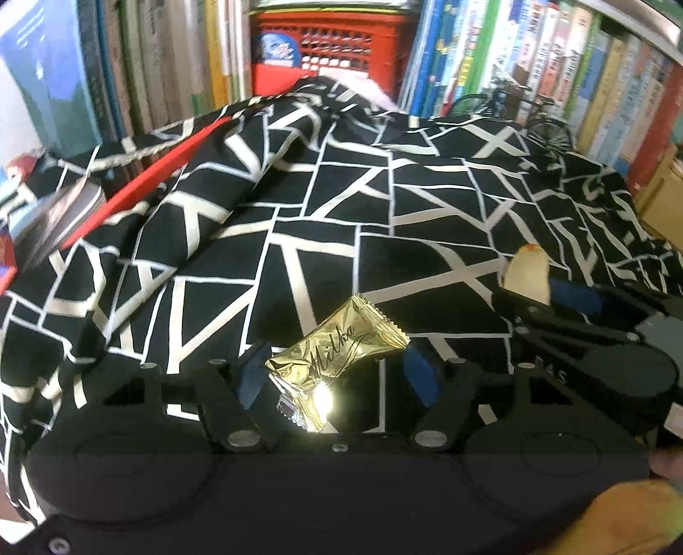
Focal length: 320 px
What distance separates the gold candy wrapper from the camera, in inches? Tell me briefly.
5.6 in from the camera.
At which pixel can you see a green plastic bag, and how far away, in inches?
I can't find the green plastic bag in this picture.
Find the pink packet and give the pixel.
I can't spot any pink packet.
How far is the spot at (157, 48) from me, looking through this camera, in inches? Answer in a sentence.
The depth is 9.3 in.
